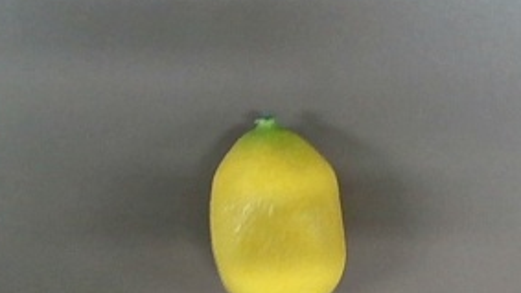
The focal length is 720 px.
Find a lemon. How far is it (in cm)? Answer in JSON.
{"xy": [277, 223], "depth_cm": 30.3}
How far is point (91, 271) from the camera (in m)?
0.368
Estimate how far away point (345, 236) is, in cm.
36.1
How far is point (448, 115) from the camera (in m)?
0.345
